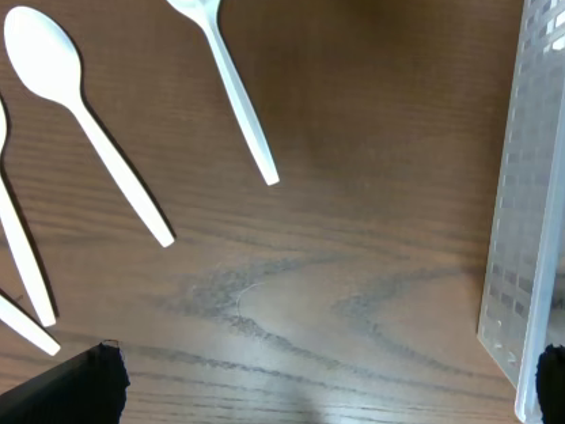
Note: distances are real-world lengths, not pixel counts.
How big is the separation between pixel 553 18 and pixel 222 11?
0.609 ft

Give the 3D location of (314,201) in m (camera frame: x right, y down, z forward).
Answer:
(0.021, -0.006, 0.276)

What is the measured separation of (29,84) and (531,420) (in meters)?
0.33

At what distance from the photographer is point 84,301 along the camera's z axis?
29.0 cm

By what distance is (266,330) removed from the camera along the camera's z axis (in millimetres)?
283

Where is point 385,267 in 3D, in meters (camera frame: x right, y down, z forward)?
(0.066, 0.035, 0.275)

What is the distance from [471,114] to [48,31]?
0.863ft

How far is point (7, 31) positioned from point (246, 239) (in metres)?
0.19

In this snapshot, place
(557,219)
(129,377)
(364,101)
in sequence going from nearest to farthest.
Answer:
(557,219), (364,101), (129,377)

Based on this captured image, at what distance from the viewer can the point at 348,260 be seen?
0.28 meters

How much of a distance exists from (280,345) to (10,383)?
0.17m

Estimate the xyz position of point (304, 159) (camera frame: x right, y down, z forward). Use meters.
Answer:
(0.015, -0.032, 0.274)

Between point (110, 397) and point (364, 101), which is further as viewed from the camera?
point (364, 101)

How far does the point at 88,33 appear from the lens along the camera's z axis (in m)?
0.28

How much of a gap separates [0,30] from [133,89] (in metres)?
0.09

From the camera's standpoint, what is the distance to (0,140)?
0.28 meters

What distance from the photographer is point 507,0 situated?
259mm

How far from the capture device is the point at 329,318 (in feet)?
0.92

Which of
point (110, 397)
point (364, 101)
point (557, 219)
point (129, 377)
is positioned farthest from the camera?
point (129, 377)

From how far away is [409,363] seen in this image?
27.9 centimetres

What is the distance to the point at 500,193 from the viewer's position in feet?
0.86
